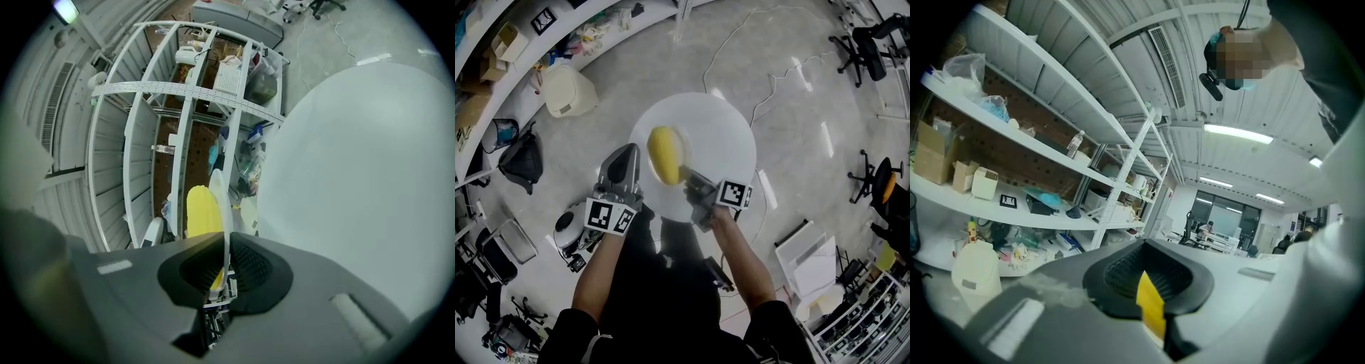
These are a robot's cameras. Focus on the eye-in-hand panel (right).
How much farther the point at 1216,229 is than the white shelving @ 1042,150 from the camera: 3.76 metres.
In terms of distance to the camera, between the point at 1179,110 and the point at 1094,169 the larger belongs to the point at 1179,110.
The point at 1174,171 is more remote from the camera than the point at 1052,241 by 3.38 metres.
